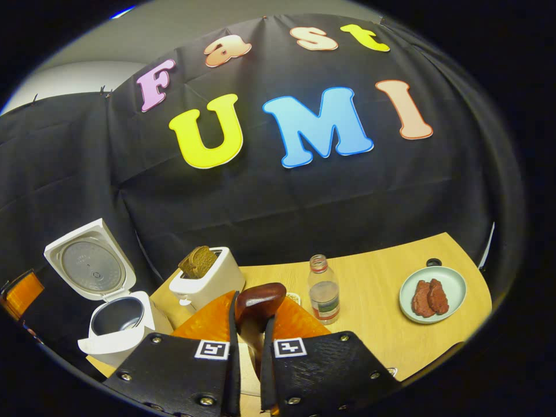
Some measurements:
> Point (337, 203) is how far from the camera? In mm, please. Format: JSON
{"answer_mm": 658}
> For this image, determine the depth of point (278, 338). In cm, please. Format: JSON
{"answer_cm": 7.4}
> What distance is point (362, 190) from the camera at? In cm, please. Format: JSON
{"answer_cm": 62.8}
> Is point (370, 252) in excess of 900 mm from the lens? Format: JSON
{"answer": false}
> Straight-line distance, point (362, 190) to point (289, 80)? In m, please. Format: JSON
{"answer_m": 0.537}
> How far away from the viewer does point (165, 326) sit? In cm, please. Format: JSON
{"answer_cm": 29.8}
